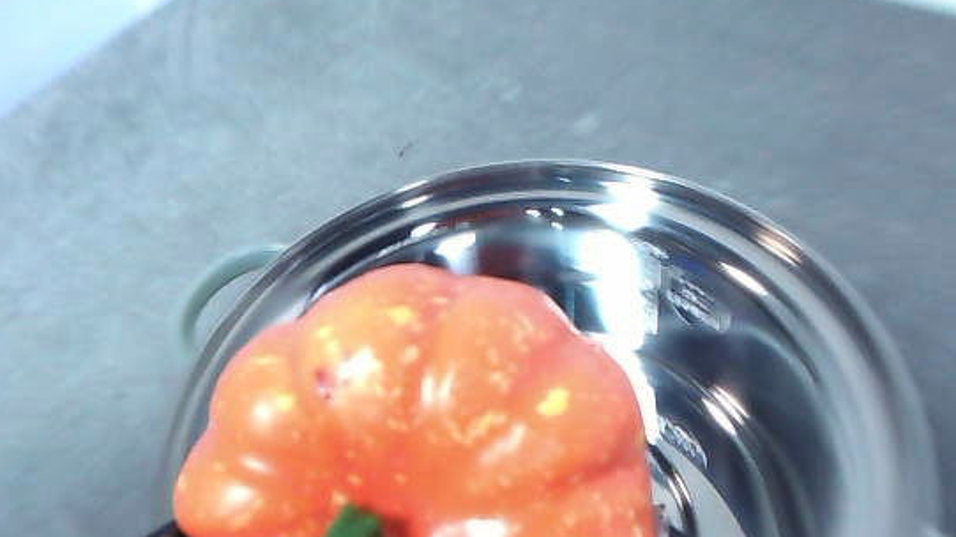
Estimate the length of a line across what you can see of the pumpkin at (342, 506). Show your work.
True size ≈ 7.6 cm
Endpoints: (173, 499), (654, 520)
Size in pixels = √((654 - 173)² + (520 - 499)²) = 481 px
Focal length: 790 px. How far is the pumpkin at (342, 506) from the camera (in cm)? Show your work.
Distance from the camera = focal length · true size / size in pixels = 790 · 7.6 / 481 = 12.5 cm
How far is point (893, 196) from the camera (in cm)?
45.1
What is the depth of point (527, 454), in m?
0.117
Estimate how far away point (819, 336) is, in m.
0.254
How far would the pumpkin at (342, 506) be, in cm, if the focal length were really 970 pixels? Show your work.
Distance from the camera = focal length · true size / size in pixels = 970 · 7.6 / 481 = 15.3 cm
